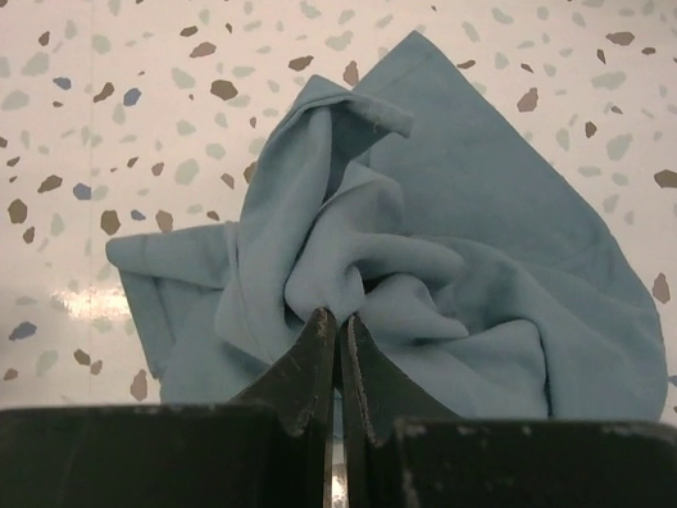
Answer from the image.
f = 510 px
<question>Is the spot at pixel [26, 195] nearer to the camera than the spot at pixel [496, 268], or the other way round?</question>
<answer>The spot at pixel [496, 268].</answer>
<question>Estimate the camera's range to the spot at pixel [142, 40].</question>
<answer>39.5 centimeters.</answer>
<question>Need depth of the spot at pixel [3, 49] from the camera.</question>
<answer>39.8 centimeters.</answer>
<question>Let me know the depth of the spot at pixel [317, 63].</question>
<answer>38.5 centimeters.</answer>
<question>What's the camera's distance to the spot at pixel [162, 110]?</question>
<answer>38.2 centimeters.</answer>
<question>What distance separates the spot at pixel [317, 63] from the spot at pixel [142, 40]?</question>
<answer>13.9 centimeters.</answer>
